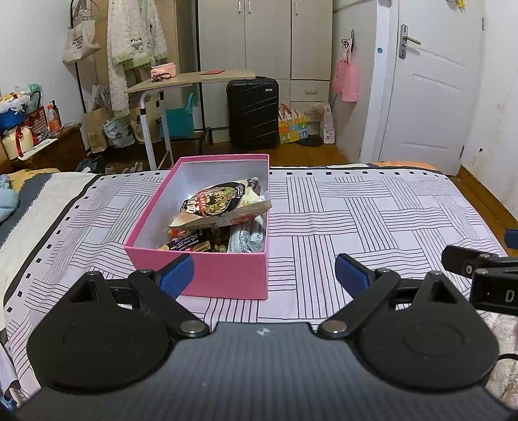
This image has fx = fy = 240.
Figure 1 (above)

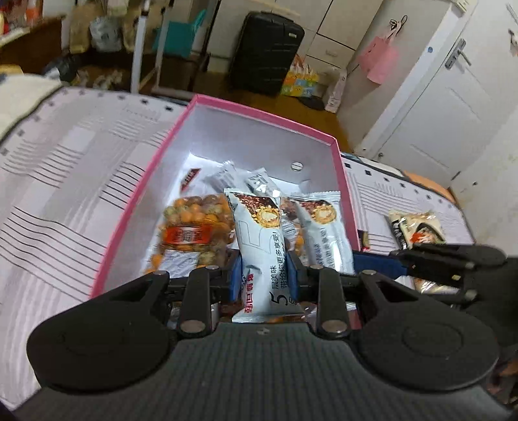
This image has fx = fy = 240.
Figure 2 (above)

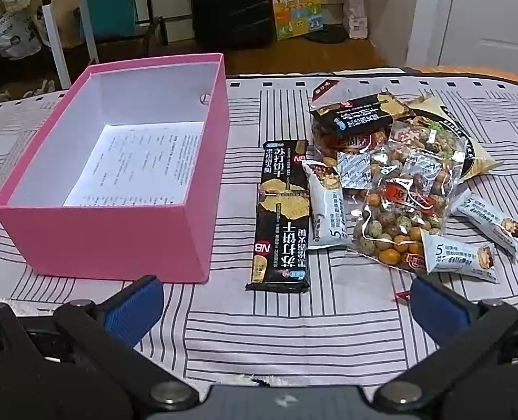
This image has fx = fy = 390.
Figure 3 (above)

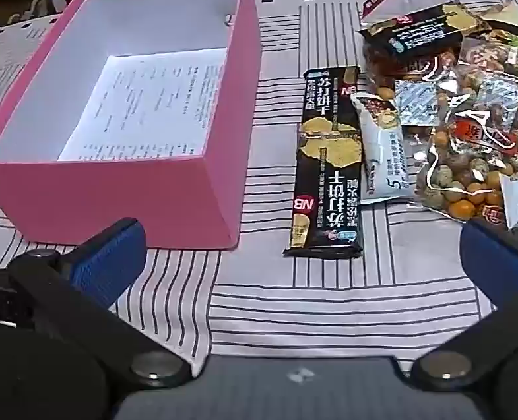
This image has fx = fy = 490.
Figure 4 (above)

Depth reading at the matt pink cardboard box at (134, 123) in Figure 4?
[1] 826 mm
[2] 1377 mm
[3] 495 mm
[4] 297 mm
[3] 495 mm
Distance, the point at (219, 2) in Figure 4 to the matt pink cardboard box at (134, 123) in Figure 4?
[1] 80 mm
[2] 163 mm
[2] 163 mm
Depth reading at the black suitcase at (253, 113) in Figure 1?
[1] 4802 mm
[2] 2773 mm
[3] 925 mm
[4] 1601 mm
[4] 1601 mm
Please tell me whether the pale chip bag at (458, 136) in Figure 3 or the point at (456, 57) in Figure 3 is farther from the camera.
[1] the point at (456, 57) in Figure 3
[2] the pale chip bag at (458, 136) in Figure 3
[1] the point at (456, 57) in Figure 3
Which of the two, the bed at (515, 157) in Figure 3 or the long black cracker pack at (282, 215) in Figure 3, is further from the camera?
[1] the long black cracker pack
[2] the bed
[2] the bed
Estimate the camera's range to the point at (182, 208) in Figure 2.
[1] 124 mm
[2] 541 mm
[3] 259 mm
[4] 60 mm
[3] 259 mm
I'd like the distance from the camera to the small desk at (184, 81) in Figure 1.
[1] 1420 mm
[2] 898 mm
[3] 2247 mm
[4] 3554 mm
[2] 898 mm
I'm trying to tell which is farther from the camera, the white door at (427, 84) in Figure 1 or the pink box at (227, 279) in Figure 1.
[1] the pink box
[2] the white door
[2] the white door
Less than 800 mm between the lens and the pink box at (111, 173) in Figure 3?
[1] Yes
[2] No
[1] Yes
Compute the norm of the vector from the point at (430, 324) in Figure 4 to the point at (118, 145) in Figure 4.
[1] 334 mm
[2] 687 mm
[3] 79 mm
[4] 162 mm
[1] 334 mm
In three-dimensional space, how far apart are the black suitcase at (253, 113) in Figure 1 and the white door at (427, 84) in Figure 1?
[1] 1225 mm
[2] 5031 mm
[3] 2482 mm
[1] 1225 mm
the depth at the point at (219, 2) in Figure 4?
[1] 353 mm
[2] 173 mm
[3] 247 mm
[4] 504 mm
[4] 504 mm
